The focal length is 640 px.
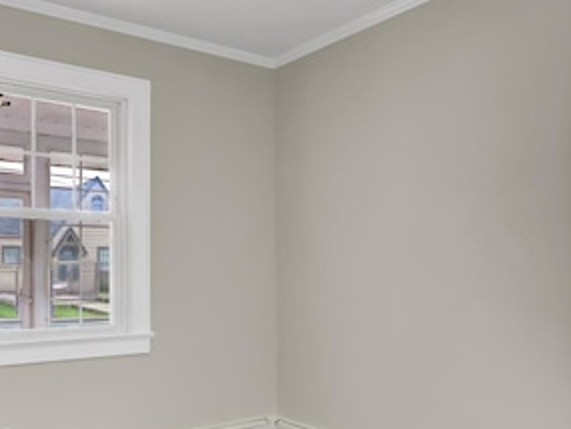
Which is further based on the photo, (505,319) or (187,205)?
(187,205)

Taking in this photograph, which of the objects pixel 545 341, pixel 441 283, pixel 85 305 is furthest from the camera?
pixel 85 305

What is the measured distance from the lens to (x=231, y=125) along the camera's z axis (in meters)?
4.25

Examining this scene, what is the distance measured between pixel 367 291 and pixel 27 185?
1931 millimetres

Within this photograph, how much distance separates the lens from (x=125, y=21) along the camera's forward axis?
12.6 feet

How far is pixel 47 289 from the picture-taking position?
3.64 m

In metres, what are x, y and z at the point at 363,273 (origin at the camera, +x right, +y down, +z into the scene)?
(0.45, 0.34, 3.62)

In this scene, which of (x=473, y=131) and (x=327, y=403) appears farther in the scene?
(x=327, y=403)

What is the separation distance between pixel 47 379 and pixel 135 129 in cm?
148

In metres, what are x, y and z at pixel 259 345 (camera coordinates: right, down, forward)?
(-0.17, 0.88, 4.26)

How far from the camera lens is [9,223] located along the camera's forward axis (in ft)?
11.6

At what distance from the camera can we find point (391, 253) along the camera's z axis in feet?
11.3

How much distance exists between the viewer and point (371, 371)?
11.6ft

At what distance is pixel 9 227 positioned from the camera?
139 inches

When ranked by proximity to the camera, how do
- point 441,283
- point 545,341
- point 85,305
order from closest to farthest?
1. point 545,341
2. point 441,283
3. point 85,305

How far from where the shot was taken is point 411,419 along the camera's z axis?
3236 millimetres

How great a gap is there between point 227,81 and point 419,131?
1483 millimetres

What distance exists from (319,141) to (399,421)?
1.75 meters

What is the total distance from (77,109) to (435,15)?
80.2 inches

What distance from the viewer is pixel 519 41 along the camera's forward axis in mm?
2825

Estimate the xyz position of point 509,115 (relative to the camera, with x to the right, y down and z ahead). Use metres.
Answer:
(1.01, -0.44, 2.85)

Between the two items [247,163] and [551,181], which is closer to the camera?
[551,181]

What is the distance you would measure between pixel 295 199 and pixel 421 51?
132cm
